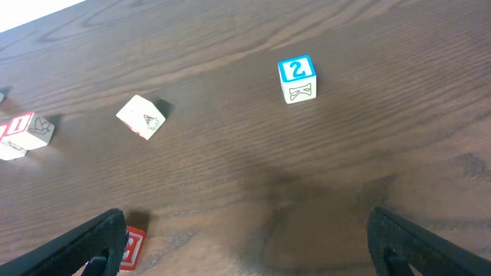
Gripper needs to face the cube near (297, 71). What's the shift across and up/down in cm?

4.7 centimetres to the right, 3.2 centimetres up.

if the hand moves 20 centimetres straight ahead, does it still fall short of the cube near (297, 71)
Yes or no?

No.

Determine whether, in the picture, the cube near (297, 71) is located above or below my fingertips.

Above.

